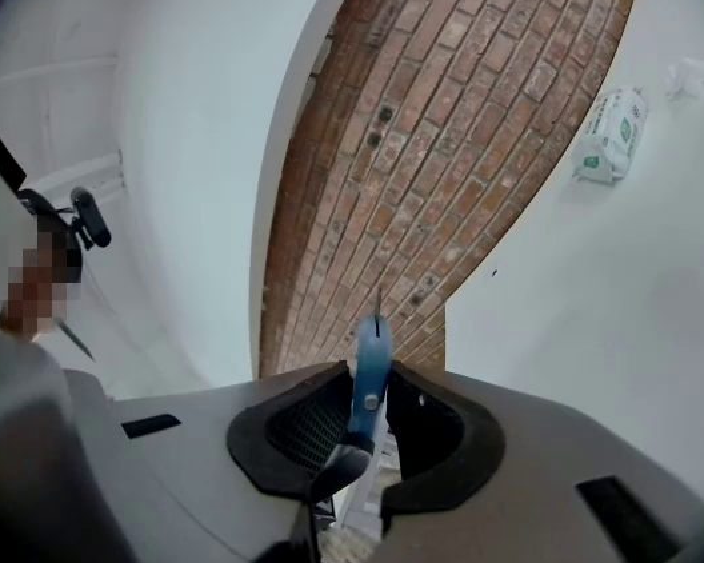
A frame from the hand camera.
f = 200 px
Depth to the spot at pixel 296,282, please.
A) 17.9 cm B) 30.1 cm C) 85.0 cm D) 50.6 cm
C)
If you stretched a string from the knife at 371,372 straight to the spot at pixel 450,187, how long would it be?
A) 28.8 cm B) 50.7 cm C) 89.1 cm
B)
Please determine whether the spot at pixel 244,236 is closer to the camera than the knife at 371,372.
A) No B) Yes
A)
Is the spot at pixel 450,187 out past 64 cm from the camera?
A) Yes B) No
B)
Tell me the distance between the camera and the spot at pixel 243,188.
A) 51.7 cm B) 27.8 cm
A)
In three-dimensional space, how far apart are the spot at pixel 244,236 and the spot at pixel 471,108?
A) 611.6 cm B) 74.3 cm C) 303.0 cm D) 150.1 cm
B)
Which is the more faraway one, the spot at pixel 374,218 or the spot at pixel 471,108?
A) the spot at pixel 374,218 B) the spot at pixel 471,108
A)
